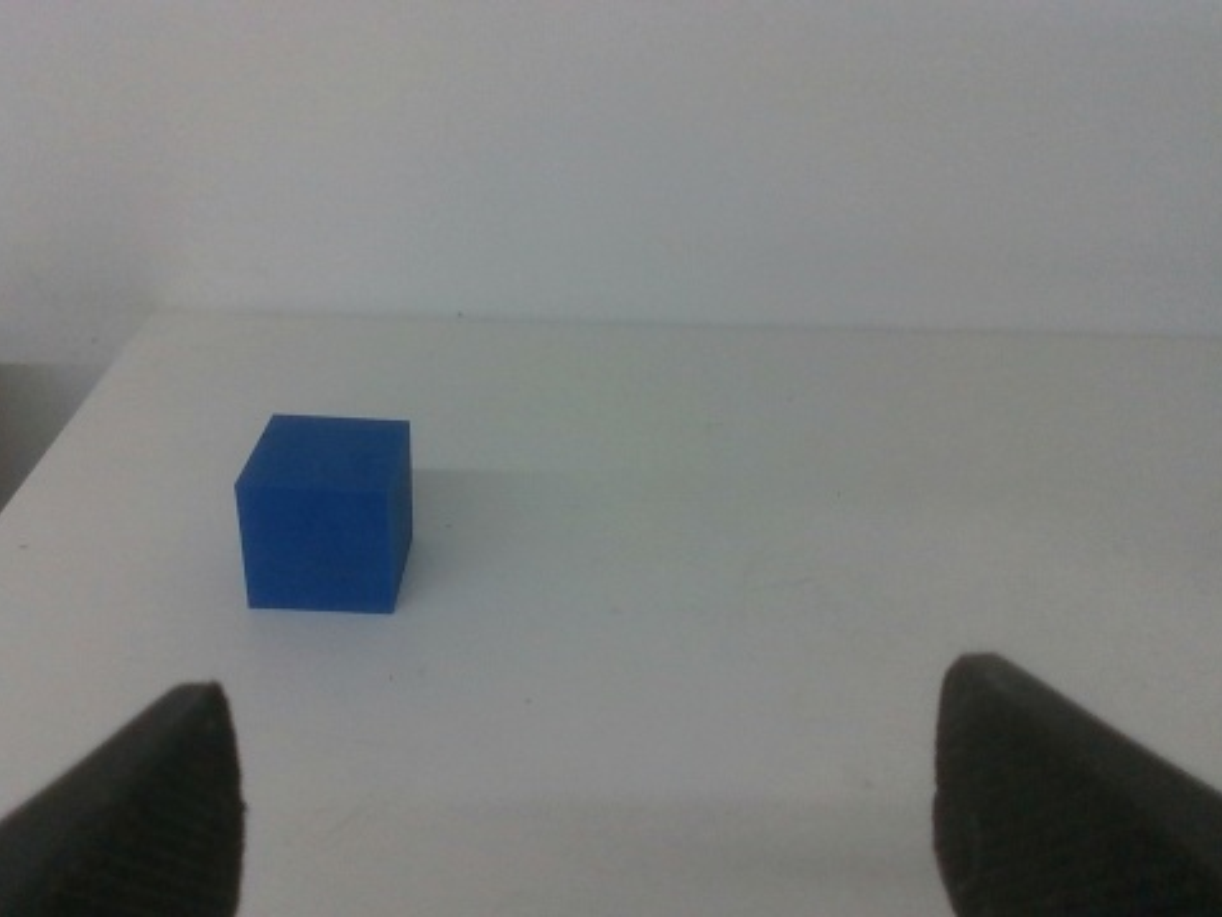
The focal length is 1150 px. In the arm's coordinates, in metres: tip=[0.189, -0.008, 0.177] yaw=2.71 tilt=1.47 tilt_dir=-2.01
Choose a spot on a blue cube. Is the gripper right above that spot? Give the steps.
Blue cube: at (324, 482)
Going straight down, the gripper lands: below the picture
Gap right in the picture ~ -0.079 m
Gap up in the picture ~ 0.248 m
Picture right, in the arm's axes = (cos(yaw), sin(yaw)) = (cos(2.71), sin(2.71)) = (-0.908, 0.418)
Picture up, in the arm's axes = (-sin(yaw), cos(yaw)) = (-0.418, -0.908)
Move = gap right * picture right + gap up * picture up = -0.079 * (-0.908, 0.418) + 0.248 * (-0.418, -0.908) = (-0.032, -0.258) m
Target = tip + move = (0.189, -0.008) + (-0.032, -0.258) = (0.157, -0.266) m
Distance to move = sqrt((-0.032)**2 + (-0.258)**2) = 0.260 m
Lined up (within 0.02 m)? 0.260 >= 0.02, so no
